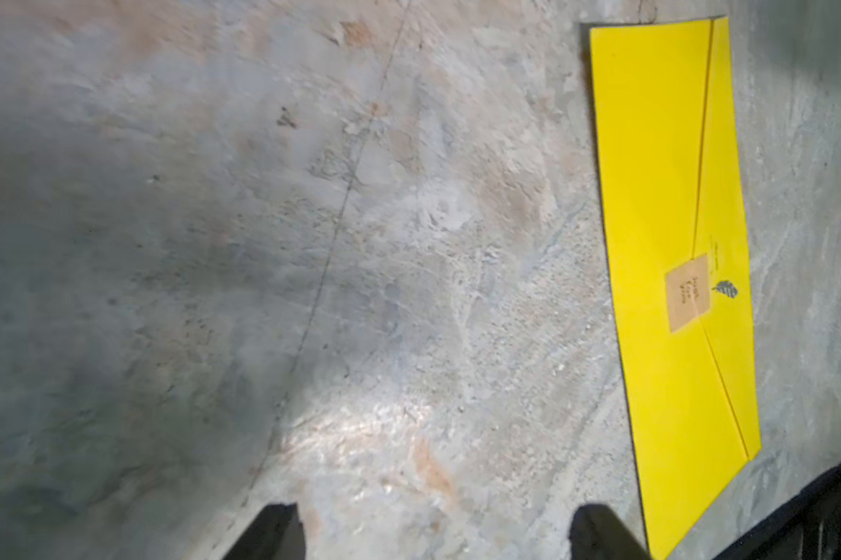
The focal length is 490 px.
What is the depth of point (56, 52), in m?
0.097
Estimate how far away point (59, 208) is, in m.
0.099
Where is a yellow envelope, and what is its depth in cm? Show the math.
Position in the image: (664, 88)
Edges: (657, 25), (701, 513)
Apparent span = √((701 - 657)² + (513 - 25)²) = 490 px
Real span ≈ 22.2 cm
Distance from the camera = focal length · real span / apparent span = 490 · 22.2 / 490 = 22.2 cm
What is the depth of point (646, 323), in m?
0.212
